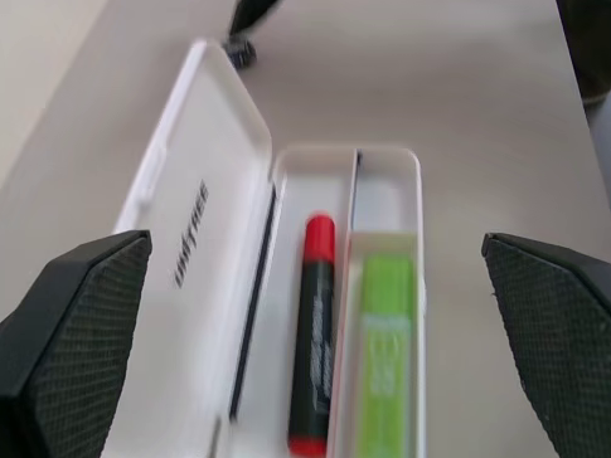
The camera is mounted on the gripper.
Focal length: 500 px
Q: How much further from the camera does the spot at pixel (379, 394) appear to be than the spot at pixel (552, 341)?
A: 13.8 cm
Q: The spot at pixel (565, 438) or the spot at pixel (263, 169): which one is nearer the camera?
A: the spot at pixel (565, 438)
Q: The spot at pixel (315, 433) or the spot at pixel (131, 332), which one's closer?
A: the spot at pixel (131, 332)
